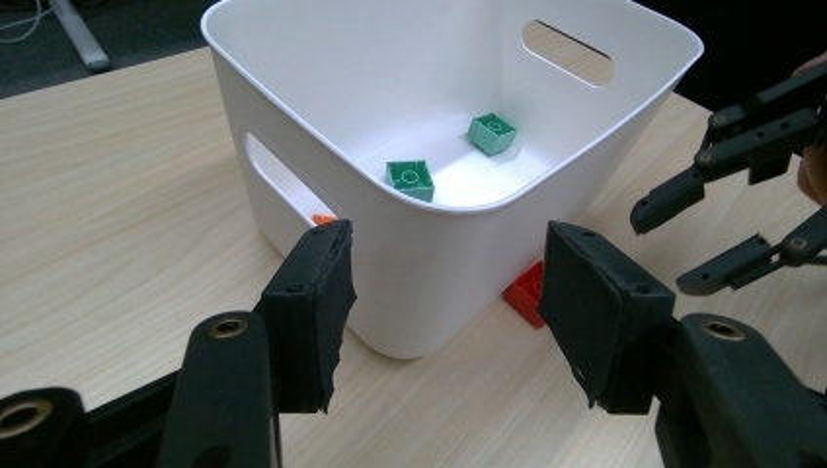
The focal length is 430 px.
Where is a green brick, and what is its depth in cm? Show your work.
Position in the image: (492, 133)
Edge pixels: (474, 122), (507, 146)
Apparent size = √((507 - 474)² + (146 - 122)²) = 41 px
Physical size ≈ 3.7 cm
Distance = focal length × physical size / apparent size = 430 × 3.7 / 41 = 38.8 cm
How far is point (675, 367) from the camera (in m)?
0.064
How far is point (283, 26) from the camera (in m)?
0.239
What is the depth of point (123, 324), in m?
0.249
